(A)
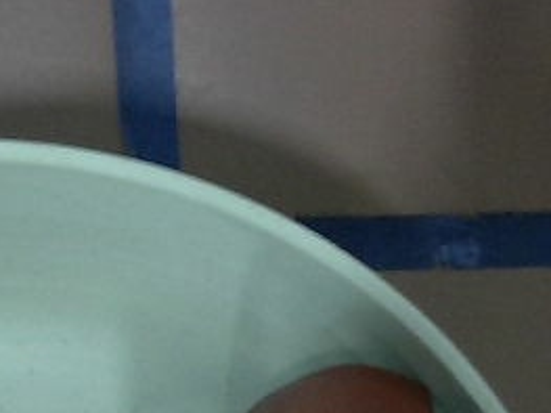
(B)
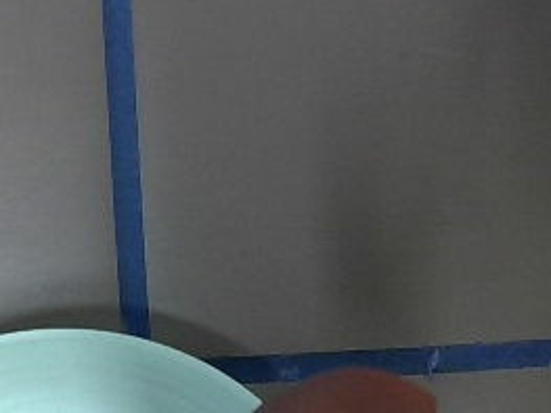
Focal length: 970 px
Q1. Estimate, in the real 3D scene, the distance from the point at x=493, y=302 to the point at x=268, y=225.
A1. 3.4 inches.

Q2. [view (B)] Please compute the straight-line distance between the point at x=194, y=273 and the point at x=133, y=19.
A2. 3.6 inches.

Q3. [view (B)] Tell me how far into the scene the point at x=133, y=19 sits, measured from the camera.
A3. 13.6 inches.

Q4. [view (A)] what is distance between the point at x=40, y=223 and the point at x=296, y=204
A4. 1.8 inches.

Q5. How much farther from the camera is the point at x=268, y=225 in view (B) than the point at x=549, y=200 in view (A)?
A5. 6.9 inches.

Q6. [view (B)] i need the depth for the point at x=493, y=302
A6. 13.9 inches.

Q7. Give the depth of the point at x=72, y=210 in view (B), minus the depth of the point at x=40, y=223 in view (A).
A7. 7.4 inches.

